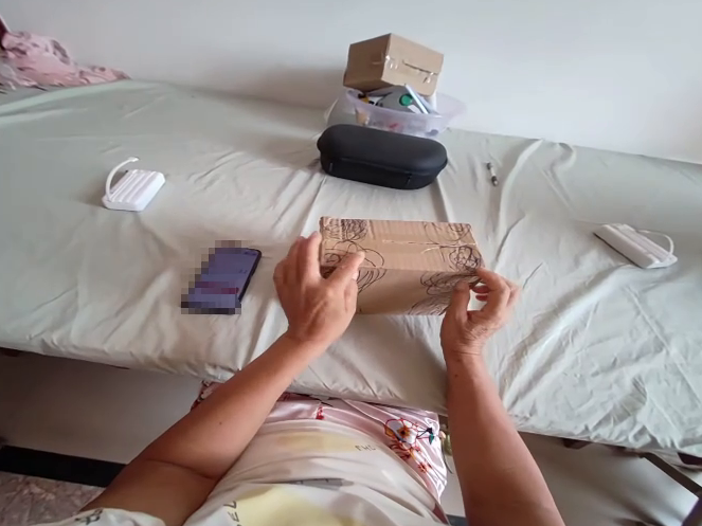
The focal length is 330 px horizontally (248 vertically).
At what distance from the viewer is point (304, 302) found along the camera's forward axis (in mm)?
344

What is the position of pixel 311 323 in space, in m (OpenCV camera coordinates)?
(-0.042, 0.086, 0.340)

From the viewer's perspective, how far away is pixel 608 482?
2.628 feet

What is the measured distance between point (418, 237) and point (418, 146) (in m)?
0.44

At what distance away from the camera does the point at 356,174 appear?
797 mm

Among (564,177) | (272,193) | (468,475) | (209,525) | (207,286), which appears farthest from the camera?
(564,177)

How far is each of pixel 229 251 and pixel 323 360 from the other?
0.29 metres

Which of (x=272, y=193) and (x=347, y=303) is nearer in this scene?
(x=347, y=303)

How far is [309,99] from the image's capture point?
4.139ft

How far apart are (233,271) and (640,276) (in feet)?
2.45

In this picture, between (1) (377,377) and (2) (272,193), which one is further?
(2) (272,193)

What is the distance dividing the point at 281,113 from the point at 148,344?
3.649 feet

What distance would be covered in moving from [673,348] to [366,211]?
1.966ft

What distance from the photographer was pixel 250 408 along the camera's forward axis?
0.30 m

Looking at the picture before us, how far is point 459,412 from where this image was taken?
361 mm

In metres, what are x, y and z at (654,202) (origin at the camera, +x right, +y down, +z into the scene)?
(0.775, -0.193, 0.965)

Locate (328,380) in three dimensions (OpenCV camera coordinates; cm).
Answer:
(-2.9, 19.8, 39.5)

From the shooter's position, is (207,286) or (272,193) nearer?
(207,286)

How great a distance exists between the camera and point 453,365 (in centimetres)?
39.4

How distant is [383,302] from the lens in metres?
0.45

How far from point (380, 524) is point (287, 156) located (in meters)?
0.95

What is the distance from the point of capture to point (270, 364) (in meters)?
0.32

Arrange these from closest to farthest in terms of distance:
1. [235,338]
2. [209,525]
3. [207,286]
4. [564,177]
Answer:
[209,525]
[235,338]
[207,286]
[564,177]
